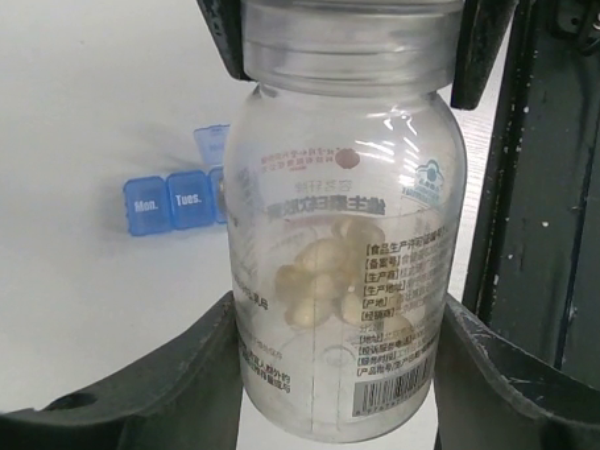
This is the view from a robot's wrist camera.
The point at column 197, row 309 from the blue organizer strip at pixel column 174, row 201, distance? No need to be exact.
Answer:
8 cm.
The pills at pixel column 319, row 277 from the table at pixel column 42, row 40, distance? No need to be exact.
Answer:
38 cm.
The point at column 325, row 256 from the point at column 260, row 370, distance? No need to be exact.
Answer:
4 cm.
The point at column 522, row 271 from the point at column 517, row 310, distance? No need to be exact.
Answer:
3 cm.
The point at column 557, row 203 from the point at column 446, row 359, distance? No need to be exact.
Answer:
32 cm.
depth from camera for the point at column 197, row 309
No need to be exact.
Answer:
38 cm.
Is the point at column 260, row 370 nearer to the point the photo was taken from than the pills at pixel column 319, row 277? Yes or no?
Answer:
No.
